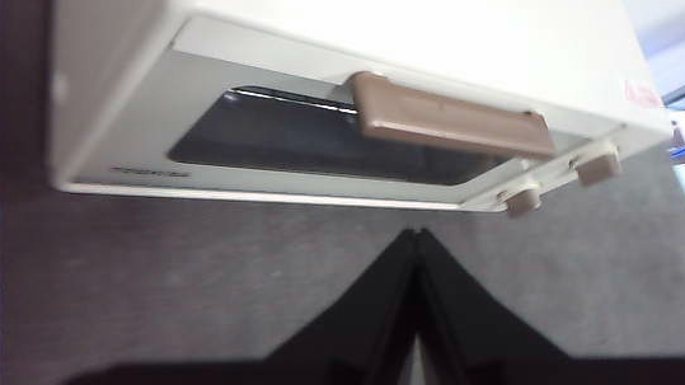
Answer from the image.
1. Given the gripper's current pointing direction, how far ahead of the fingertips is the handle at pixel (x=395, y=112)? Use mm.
134
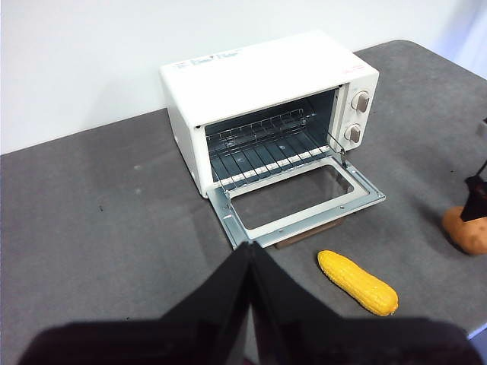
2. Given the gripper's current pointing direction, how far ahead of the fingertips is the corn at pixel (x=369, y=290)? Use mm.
317
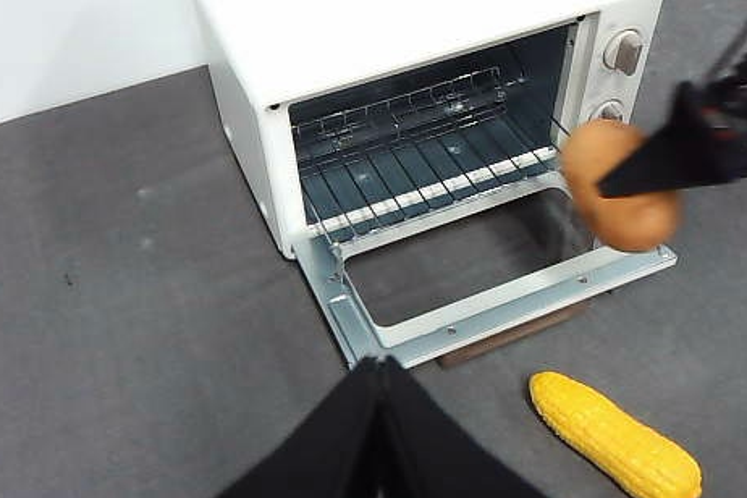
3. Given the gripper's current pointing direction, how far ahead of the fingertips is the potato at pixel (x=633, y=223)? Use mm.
353
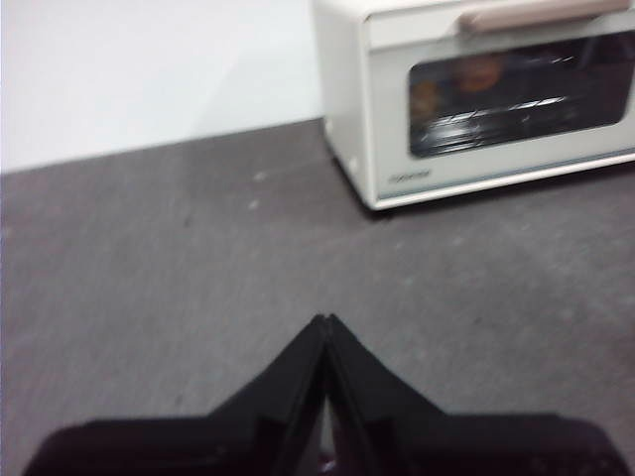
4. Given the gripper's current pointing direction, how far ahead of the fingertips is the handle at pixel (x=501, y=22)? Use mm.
267
